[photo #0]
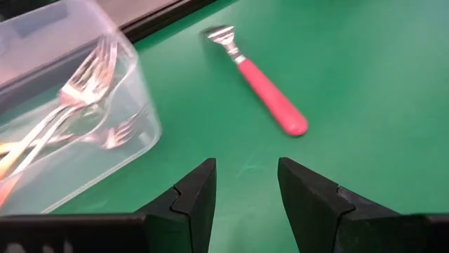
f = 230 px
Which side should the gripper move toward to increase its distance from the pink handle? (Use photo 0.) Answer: left
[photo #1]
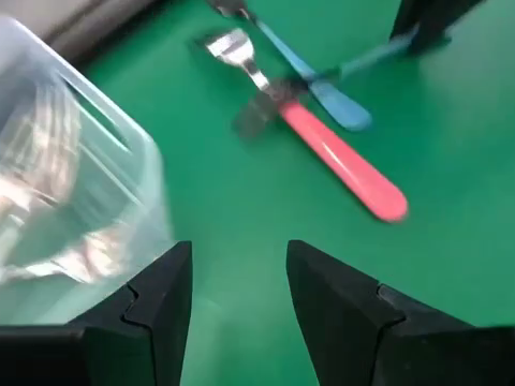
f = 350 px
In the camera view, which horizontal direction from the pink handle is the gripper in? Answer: left
